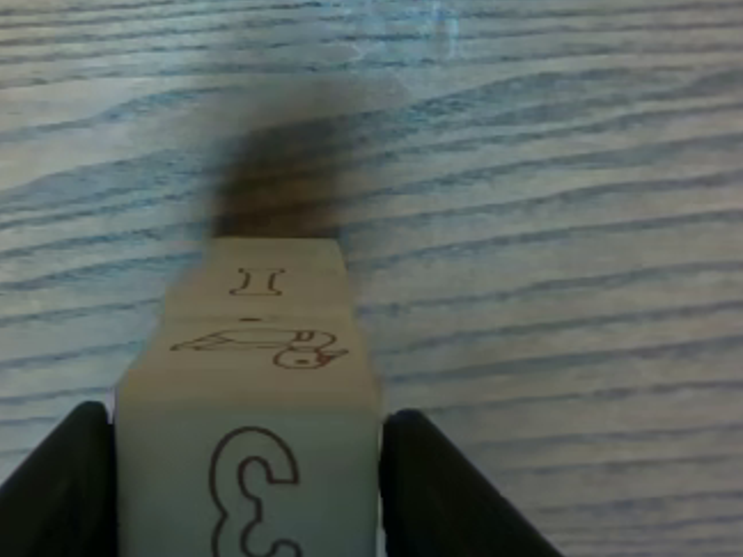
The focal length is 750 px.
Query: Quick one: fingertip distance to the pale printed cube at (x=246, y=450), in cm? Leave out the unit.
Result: 1
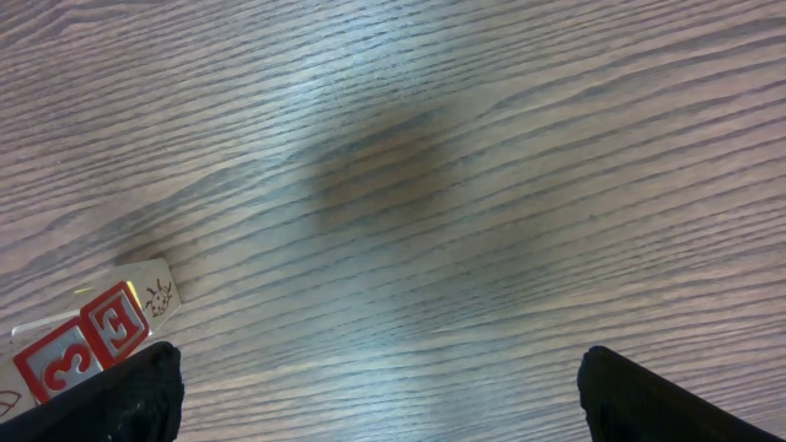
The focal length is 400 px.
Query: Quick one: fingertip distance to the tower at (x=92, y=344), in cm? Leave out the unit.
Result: 14
